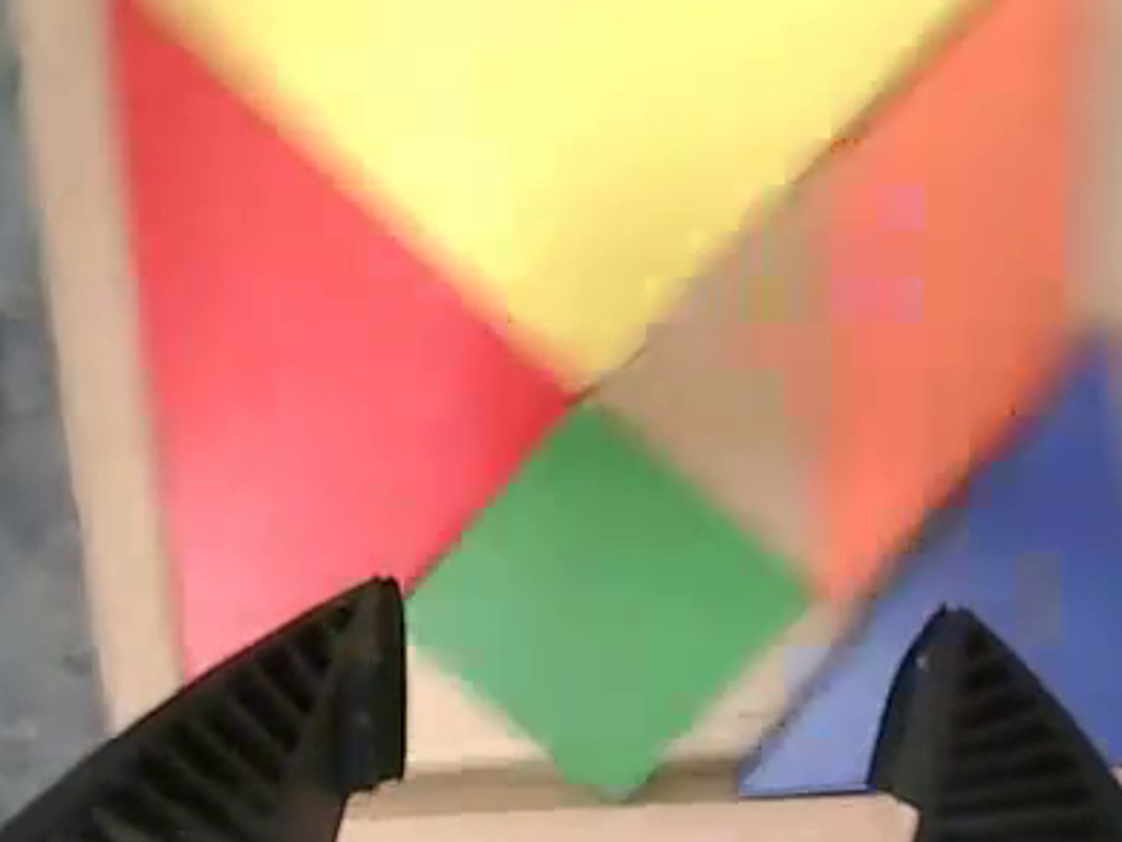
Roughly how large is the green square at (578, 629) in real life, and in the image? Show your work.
True span ≈ 3.4 cm
Edges: (506, 711), (699, 496)
Apparent span = √((699 - 506)² + (711 - 496)²) = 289 px
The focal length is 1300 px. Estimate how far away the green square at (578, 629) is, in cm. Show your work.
Depth = focal length · true span / apparent span = 1300 · 3.4 / 289 = 15.3 cm
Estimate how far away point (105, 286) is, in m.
0.147
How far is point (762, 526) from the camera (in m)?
0.146
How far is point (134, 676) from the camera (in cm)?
15.8
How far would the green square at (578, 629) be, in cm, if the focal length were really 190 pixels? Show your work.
Depth = focal length · true span / apparent span = 190 · 3.4 / 289 = 2.2 cm
